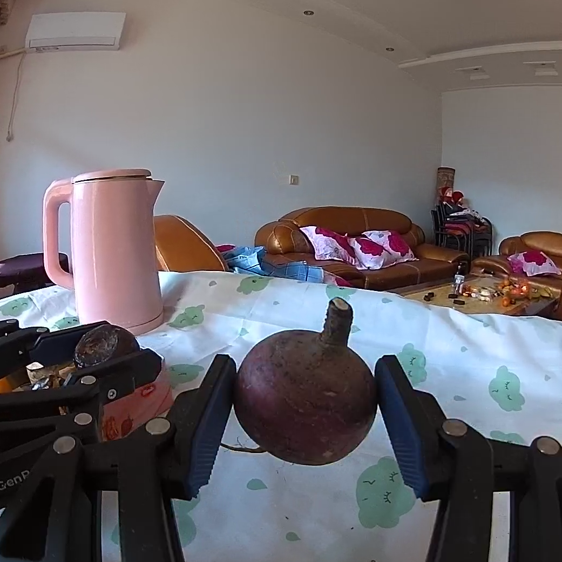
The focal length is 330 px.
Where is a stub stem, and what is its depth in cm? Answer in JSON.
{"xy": [337, 324], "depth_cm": 10.2}
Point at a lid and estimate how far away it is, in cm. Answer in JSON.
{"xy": [113, 174], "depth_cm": 36.3}
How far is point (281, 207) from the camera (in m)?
2.989
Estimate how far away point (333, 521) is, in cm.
16.6
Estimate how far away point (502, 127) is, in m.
3.478
